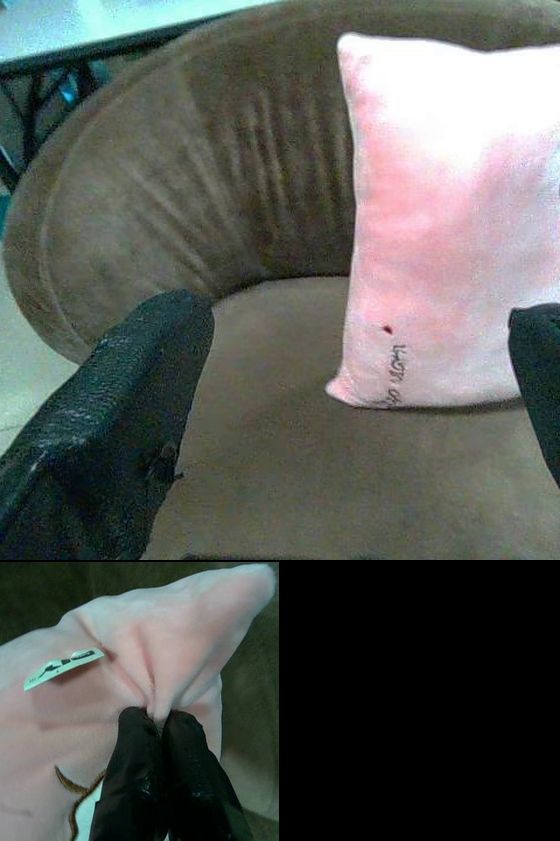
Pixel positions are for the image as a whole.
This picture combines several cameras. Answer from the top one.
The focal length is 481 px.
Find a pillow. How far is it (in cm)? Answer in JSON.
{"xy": [465, 232], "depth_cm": 39.0}
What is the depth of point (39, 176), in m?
0.603
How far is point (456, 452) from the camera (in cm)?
50.1
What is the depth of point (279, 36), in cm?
62.3
